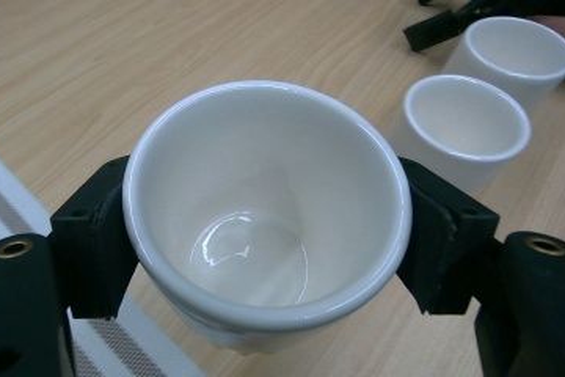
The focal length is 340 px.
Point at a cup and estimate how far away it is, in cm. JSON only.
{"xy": [267, 212], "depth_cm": 13.3}
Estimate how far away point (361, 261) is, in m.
0.087
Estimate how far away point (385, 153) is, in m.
0.090
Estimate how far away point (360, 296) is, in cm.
7.0
